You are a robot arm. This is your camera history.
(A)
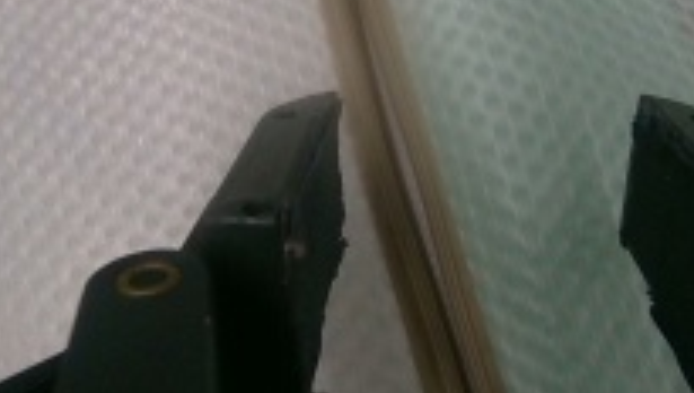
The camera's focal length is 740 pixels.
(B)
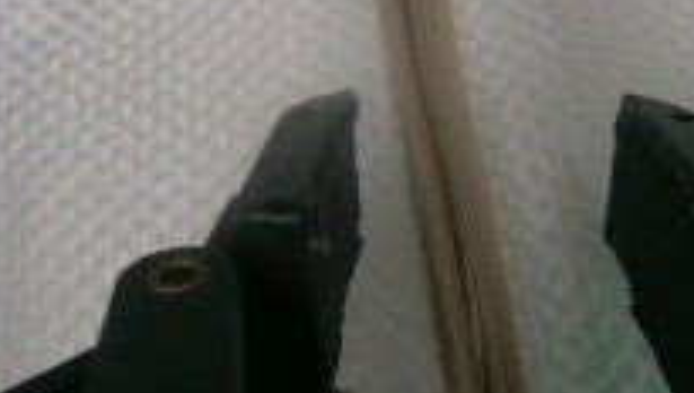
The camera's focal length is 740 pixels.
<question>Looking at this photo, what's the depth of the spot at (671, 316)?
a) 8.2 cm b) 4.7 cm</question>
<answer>a) 8.2 cm</answer>
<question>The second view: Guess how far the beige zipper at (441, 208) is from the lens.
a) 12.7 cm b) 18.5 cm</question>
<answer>a) 12.7 cm</answer>
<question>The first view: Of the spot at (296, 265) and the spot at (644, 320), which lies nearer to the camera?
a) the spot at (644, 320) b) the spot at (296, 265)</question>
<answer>b) the spot at (296, 265)</answer>
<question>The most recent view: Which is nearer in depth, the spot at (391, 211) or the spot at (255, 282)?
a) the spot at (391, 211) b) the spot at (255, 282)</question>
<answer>b) the spot at (255, 282)</answer>
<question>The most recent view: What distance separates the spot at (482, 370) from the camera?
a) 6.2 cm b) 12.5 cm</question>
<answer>b) 12.5 cm</answer>
